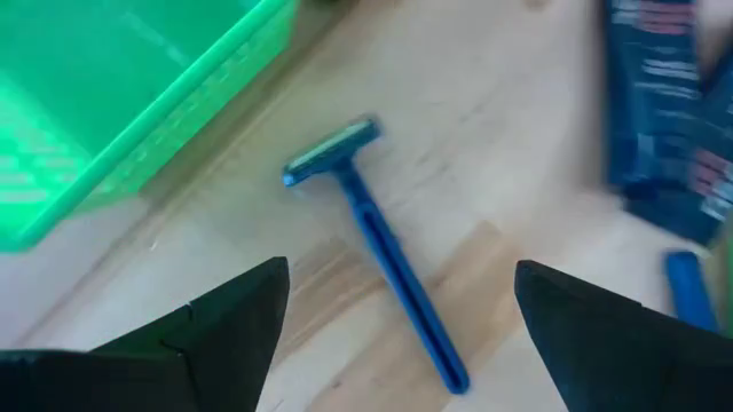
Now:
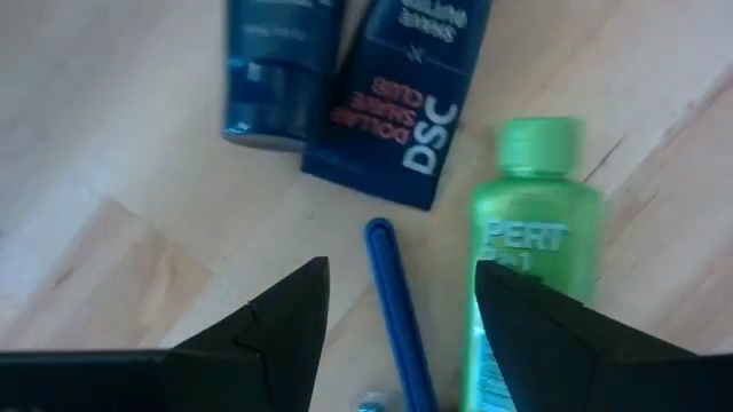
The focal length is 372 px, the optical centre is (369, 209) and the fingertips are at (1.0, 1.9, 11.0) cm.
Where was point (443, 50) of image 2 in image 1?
out of view
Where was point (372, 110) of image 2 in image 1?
[691, 171]
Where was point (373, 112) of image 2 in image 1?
[694, 173]
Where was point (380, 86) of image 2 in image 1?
[699, 154]
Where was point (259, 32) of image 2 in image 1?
[680, 116]
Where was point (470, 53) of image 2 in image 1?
out of view
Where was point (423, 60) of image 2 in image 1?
out of view
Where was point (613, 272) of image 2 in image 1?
out of view
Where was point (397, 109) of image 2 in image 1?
[709, 172]
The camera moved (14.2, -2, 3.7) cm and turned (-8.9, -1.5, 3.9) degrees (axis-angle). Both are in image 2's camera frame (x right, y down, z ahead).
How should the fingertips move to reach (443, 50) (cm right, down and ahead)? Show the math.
Same point in image 1: out of view, so can't triangulate
Depth ≈ 10.7 cm
Right of the camera = (x - centre x) × depth / focal length = (443 - 369) × 10.7 / 372 = 2.1 cm
Down from the camera = (y - centre y) × depth / focal length = (50 - 209) × 10.7 / 372 = -4.6 cm
From the fingertips = (right, down, depth) - fingertips = (2.1, -4.6, 10.7) - (1.0, 1.9, 11.0) = (1.1, -6.5, -0.3) cm
Between the fingers? no
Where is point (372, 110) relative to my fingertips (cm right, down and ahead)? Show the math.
Same point in image 1: (691, 171)
Lens distortion: small
Corrected for the turn = (691, 171) rotated by (8.9, 1.5, -3.9) degrees = (714, 86)
Shift in x = 714 - 372 = 342 px
Pixels from centre = 714 - 369 = 345 px
Depth = (focal length × move right - pixels from centre × move ahead) / shift = (372 × 14.2 - 345 × 3.7) / 342 = (5282.4 - 1276.5) / 342 = 4005.9 / 342 = 11.7 cm
Right of the camera = (x - centre x) × depth / focal length = (372 - 369) × 11.7 / 372 = 0.1 cm
Down from the camera = (y - centre y) × depth / focal length = (110 - 209) × 11.7 / 372 = -3.1 cm
From the fingertips = (right, down, depth) - fingertips = (0.1, -3.1, 11.7) - (1.0, 1.9, 11.0) = (-0.9, -5.0, 0.7) cm
Between the fingers? no
